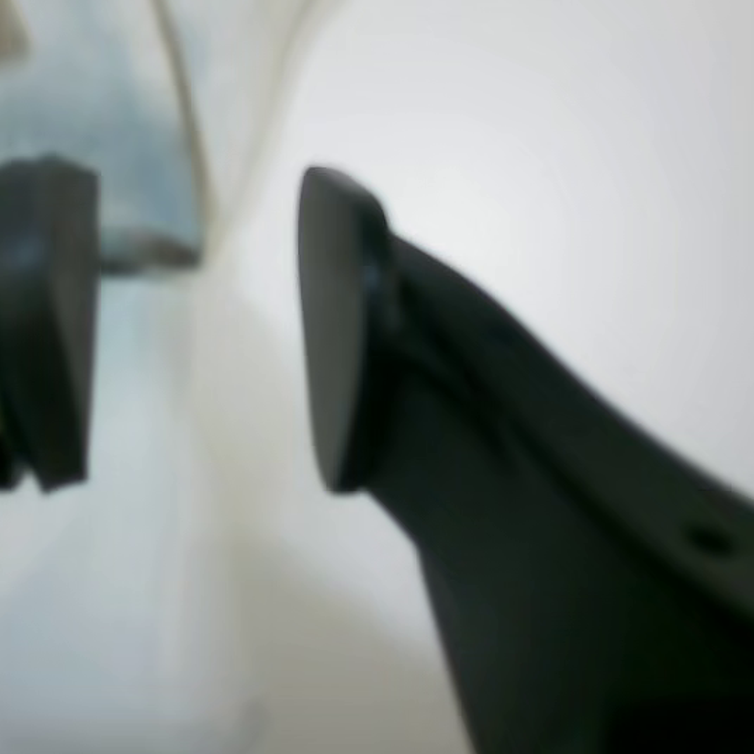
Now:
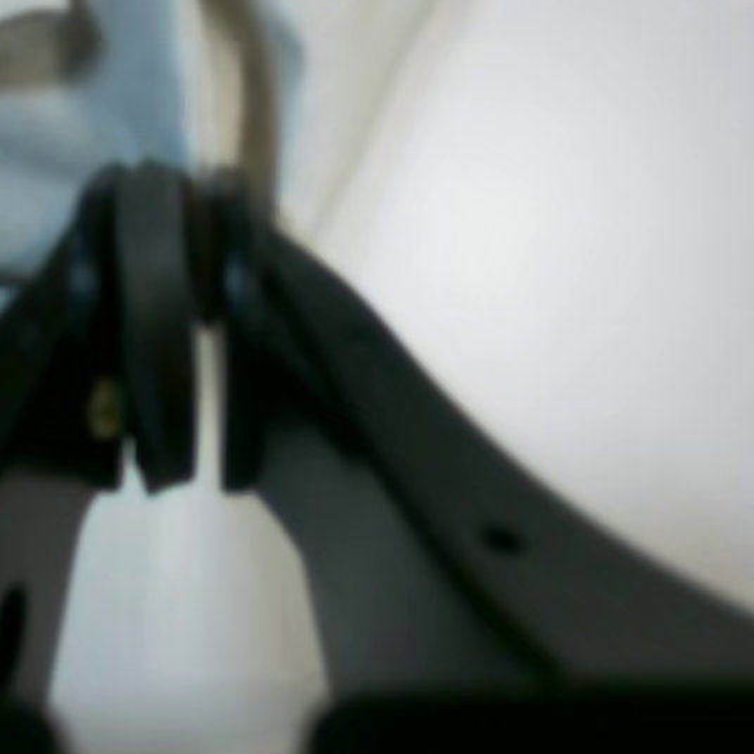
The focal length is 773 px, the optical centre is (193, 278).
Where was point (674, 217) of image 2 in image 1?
[556, 239]
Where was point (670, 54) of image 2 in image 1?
[540, 102]
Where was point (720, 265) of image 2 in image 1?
[600, 280]
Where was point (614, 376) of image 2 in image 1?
hidden
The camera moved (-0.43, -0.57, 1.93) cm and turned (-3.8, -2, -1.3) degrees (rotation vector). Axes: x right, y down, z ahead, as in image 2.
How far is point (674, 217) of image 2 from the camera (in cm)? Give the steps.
Same point in image 1: (556, 239)
Lens distortion: small
With the camera's turn undone = (556, 239) rotated by (3.8, 2, 1.3) degrees = (593, 195)
Disparity in x = 593 - 674 = -81 px
Pixels from centre = 593 - 193 = 400 px
Depth = (focal length * move right - pixels from centre * move ahead) / disparity = (773 * (-0.43) - 400 * 1.93) / (-81) = (-332.39 - 772) / (-81) = -1104.39 / (-81) = 13.6 cm
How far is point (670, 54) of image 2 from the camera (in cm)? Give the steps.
Same point in image 1: (540, 102)
Lens distortion: small
With the camera's turn undone = (540, 102) rotated by (3.8, 2, 1.3) degrees = (584, 52)
Disparity in x = 584 - 670 = -86 px
Pixels from centre = 584 - 193 = 391 px
Depth = (focal length * move right - pixels from centre * move ahead) / disparity = (773 * (-0.43) - 391 * 1.93) / (-86) = (-332.39 - 754.63) / (-86) = -1087.02 / (-86) = 12.6 cm
